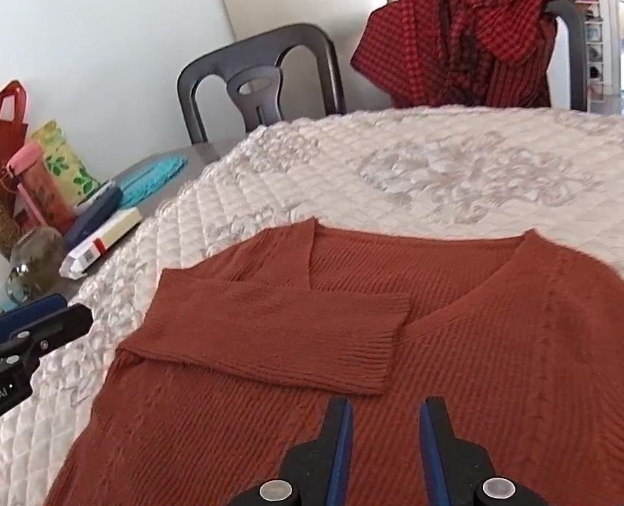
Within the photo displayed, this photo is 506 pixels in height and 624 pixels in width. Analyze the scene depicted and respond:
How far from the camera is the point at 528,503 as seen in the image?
5.8 centimetres

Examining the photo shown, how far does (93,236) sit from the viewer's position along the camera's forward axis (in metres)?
0.534

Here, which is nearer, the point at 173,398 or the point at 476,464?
the point at 476,464

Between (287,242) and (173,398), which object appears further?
(287,242)

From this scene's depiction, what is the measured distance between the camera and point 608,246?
24.7 centimetres

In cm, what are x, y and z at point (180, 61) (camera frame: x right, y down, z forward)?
(-39.7, -55.9, 108.1)

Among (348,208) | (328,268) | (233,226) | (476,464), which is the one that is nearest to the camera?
(476,464)

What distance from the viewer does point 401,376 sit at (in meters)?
0.213

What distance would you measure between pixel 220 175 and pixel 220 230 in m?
0.181

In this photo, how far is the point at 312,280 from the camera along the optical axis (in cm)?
31.6

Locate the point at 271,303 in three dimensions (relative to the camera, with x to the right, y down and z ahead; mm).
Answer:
(-29, 36, 299)

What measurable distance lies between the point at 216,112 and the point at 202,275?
731 millimetres

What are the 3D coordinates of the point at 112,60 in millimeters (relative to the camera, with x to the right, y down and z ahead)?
(-526, -503, 903)

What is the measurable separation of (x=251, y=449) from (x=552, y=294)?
0.640 ft

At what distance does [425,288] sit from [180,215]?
366 millimetres

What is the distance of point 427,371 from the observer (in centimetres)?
21.0

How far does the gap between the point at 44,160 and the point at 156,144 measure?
15.81 inches

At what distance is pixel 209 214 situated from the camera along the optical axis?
0.496 m

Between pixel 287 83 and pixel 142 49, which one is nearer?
pixel 287 83

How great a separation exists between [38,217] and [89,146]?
0.283m

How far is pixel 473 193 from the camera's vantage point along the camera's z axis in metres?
0.357

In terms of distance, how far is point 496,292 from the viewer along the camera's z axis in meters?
0.238

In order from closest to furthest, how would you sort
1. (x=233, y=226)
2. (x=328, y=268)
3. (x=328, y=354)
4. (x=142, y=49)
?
(x=328, y=354) → (x=328, y=268) → (x=233, y=226) → (x=142, y=49)
